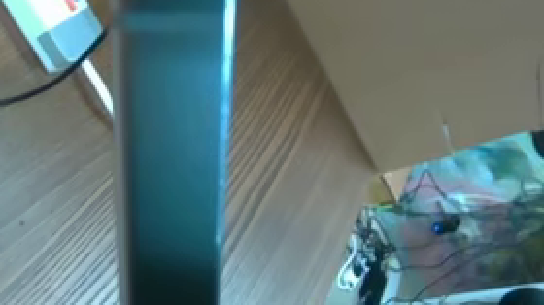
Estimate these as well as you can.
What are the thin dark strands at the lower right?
Cables or wires

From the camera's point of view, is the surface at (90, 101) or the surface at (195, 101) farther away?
The surface at (90, 101) is the farther one.

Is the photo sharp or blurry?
Somewhat blurry

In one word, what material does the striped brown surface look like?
Wood

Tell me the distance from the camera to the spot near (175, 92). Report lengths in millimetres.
50 mm or so.

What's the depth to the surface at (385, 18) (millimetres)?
That's 802 mm.

